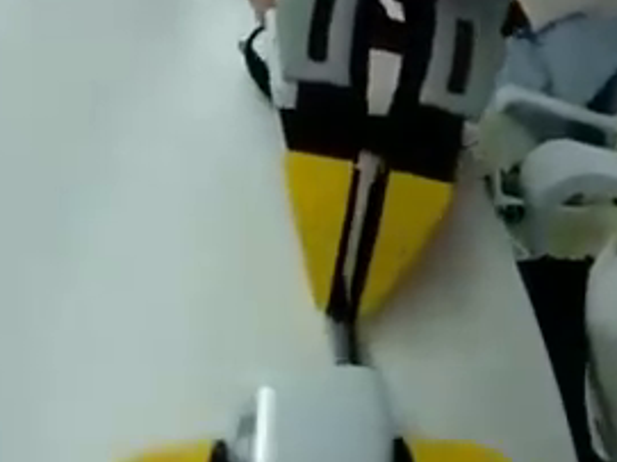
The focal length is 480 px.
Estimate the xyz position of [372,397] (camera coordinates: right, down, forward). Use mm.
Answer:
(15, 39, 106)

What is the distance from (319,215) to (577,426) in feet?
0.806

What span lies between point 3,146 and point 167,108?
101mm

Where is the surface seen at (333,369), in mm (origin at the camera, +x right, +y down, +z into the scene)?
(6, 34, 113)

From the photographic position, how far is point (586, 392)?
0.906 ft

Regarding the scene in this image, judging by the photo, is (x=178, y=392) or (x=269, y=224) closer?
(x=178, y=392)

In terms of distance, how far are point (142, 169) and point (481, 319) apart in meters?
0.165

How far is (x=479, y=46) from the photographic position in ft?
0.463

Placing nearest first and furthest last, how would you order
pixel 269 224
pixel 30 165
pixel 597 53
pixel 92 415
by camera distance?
pixel 92 415, pixel 269 224, pixel 30 165, pixel 597 53

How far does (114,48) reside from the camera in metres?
0.331

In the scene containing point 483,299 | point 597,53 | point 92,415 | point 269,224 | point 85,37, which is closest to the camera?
point 92,415

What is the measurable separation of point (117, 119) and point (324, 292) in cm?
17.7

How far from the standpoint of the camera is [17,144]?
23.3 centimetres

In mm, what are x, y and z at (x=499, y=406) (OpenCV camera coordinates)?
(62, 57, 140)

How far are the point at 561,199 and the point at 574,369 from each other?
0.182 meters

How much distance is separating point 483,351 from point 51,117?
0.859ft

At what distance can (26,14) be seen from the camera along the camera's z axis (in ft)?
1.350

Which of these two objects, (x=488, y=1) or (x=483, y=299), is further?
(x=483, y=299)

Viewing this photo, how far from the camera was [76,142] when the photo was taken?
9.27 inches

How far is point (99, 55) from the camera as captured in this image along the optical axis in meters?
0.322

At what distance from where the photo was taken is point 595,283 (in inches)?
12.73

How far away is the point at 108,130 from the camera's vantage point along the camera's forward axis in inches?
9.61

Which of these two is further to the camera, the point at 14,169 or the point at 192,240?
the point at 14,169
